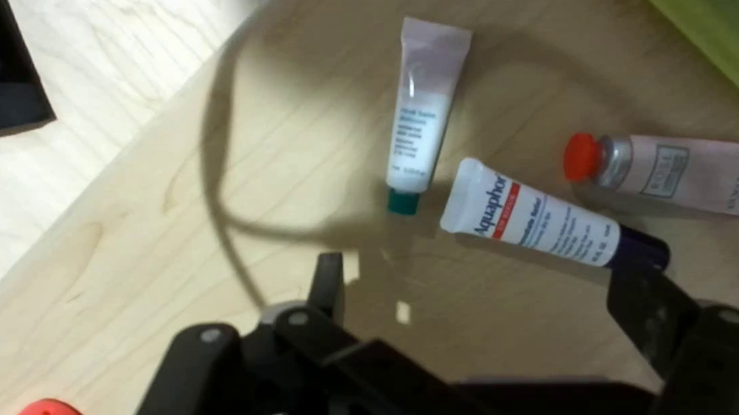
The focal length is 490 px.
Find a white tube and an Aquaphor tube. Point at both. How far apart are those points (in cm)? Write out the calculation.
White tube: pixel (425, 115), depth ~ 18.0 cm
Aquaphor tube: pixel (539, 218), depth ~ 18.0 cm
Offset in the image plane ~ 5.6 cm
Depth offset = 18.0 - 18.0 = 0.0 cm
Total distance = sqrt(offset in the image plane**2 + depth offset**2) = sqrt(5.6**2 + 0.0**2) = 5.6 cm
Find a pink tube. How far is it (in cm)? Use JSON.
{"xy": [694, 171], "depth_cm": 17.6}
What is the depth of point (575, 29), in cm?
17.3
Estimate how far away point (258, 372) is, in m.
0.11
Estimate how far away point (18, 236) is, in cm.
30.0
